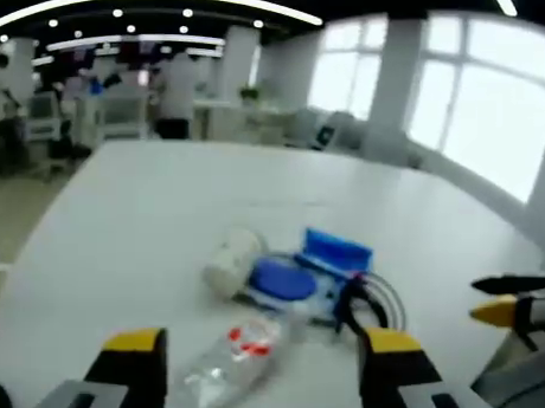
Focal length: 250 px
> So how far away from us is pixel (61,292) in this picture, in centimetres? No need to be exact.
24 centimetres.
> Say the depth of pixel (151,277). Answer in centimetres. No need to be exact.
32 centimetres.
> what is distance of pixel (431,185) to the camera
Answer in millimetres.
1435 millimetres.
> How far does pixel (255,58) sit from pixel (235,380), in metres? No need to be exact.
6.57 metres.
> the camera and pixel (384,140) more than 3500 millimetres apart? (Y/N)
N.
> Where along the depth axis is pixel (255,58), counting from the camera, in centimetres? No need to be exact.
553 centimetres.
